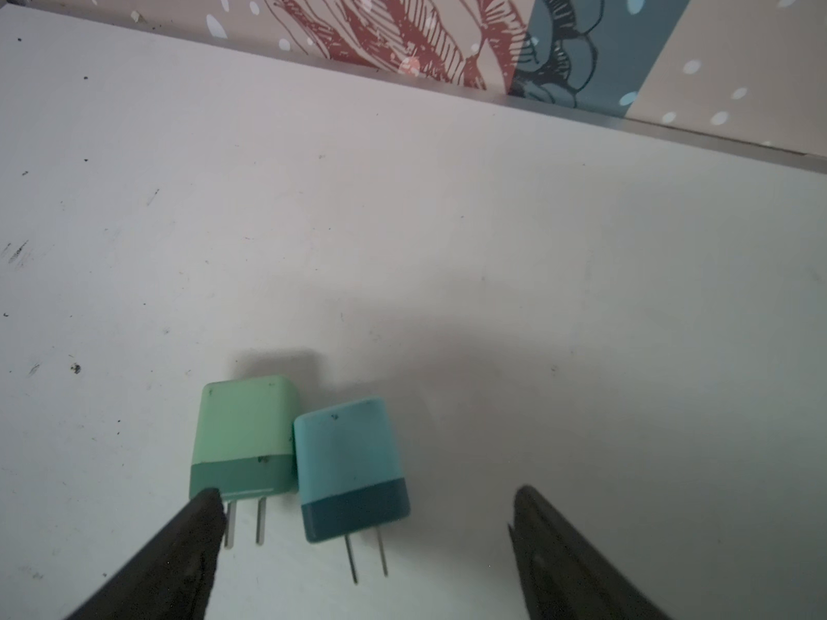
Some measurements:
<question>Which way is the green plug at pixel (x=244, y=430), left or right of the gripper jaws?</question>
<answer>left</answer>
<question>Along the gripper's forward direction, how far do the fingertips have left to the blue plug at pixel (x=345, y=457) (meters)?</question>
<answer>0.036 metres</answer>
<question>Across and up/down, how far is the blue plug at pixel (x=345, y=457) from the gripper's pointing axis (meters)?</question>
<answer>left: 0.008 metres, then down: 0.025 metres</answer>
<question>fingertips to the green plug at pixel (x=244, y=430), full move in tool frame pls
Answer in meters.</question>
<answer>left: 0.050 metres, then down: 0.021 metres, then forward: 0.046 metres</answer>
